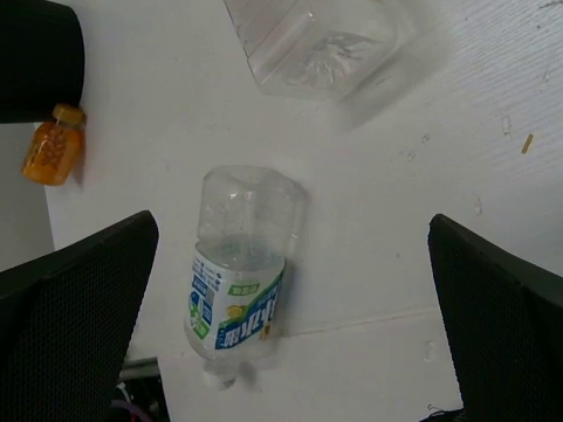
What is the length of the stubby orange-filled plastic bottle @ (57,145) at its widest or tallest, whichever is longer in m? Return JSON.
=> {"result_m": 0.120}
